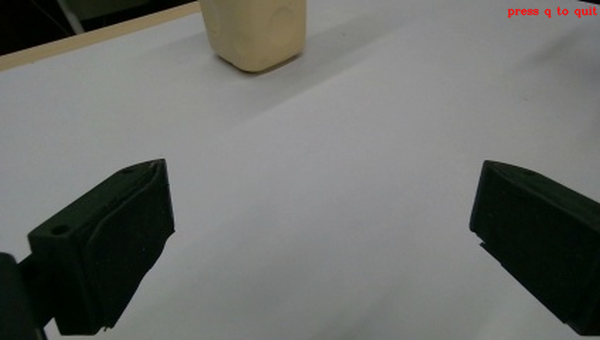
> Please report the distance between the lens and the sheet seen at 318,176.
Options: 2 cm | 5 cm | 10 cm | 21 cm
21 cm
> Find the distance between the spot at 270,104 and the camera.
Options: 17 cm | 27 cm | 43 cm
27 cm
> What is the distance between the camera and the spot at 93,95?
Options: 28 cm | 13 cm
28 cm
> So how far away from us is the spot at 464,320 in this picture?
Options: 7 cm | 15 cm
15 cm
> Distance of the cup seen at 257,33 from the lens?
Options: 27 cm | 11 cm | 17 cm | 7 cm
27 cm
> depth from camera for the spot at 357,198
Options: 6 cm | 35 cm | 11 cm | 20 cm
20 cm
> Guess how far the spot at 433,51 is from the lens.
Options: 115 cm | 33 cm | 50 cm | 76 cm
33 cm
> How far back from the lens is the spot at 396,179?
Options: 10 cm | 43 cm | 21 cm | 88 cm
21 cm
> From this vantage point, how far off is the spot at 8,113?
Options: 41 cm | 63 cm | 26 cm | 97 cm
26 cm
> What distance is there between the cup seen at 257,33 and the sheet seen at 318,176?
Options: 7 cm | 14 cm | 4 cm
14 cm
